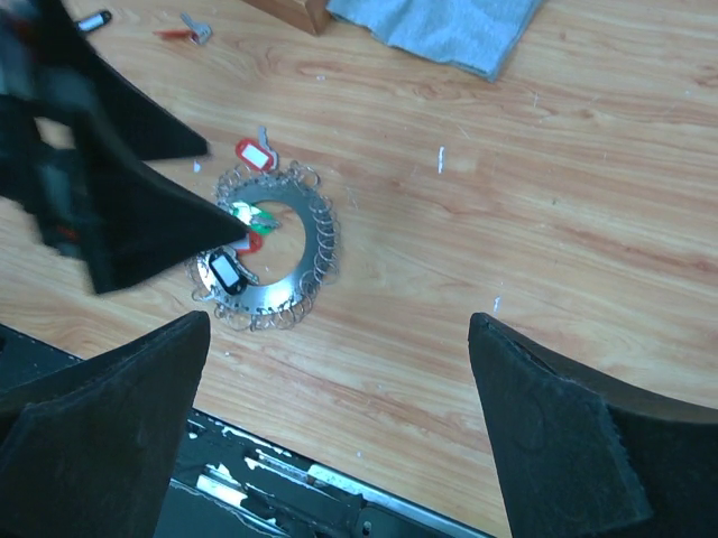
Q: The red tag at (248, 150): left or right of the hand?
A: left
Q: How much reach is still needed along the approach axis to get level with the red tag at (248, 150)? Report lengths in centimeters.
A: 30.0
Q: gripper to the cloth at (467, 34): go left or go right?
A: right
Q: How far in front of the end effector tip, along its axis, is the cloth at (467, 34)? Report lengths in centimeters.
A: 35.4
